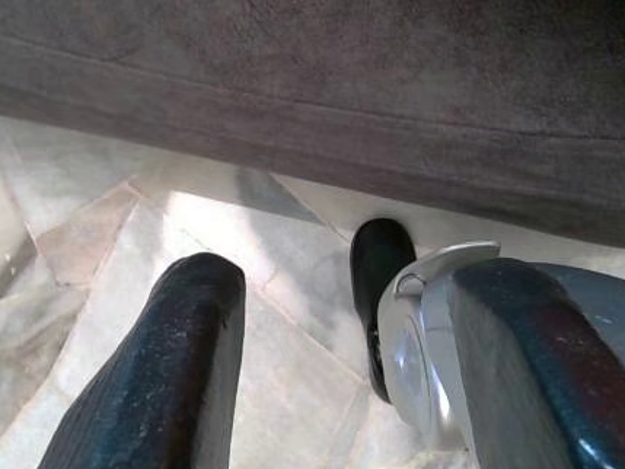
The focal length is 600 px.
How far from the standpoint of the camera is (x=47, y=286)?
0.662 meters

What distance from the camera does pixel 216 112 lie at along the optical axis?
0.827 feet

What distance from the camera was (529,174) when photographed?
0.769 feet

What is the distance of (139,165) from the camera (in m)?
0.656

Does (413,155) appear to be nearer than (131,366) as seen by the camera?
No

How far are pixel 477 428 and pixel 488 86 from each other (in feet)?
0.491

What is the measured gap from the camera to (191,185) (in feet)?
2.137

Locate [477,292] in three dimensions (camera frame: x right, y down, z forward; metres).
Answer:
(0.024, 0.008, 0.087)

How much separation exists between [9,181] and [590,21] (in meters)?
0.642

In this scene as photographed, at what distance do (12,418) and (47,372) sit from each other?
68 millimetres

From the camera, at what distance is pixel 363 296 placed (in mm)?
600

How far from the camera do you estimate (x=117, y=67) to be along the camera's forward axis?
0.800ft

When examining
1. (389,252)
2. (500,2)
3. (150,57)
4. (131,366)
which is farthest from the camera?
(389,252)

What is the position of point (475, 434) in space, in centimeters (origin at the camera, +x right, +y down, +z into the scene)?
(2.6, 3.2, 9.4)

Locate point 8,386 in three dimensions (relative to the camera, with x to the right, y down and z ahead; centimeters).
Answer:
(-34.7, 17.3, 66.2)

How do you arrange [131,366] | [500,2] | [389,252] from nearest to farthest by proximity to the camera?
[131,366] → [500,2] → [389,252]

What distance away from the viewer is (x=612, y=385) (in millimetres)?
62

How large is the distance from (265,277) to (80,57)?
1.382 feet

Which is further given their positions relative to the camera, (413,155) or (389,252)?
(389,252)

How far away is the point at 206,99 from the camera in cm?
24.6

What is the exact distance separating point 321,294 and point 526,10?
1.526 feet

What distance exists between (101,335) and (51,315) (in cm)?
6.2

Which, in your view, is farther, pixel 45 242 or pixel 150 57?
pixel 45 242
